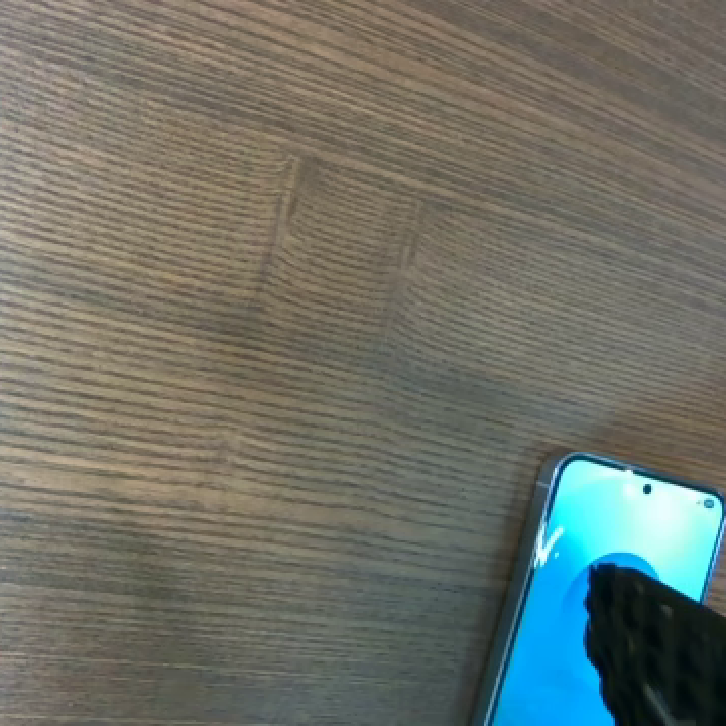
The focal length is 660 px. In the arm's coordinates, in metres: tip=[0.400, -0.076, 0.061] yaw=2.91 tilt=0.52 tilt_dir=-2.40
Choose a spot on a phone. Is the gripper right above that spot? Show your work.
Phone: pixel (622, 515)
Going straight down, the gripper lands at: (200, 486)
Gap right in the picture ~ 0.128 m
Gap up in the picture ~ -0.014 m
Picture right, in the arm's axes = (cos(yaw), sin(yaw)) = (cos(2.91), sin(2.91)) = (-0.973, 0.230)
Picture up, in the arm's axes = (-sin(yaw), cos(yaw)) = (-0.230, -0.973)
Move = gap right * picture right + gap up * picture up = 0.128 * (-0.973, 0.230) + (-0.014) * (-0.230, -0.973) = (-0.121, 0.043) m
New position = tip + move = (0.400, -0.076) + (-0.121, 0.043) = (0.279, -0.033) m
Length of the move = sqrt((-0.121)**2 + 0.043**2) = 0.128 m
Lined up (within 0.02 m)? 0.128 >= 0.02, so no
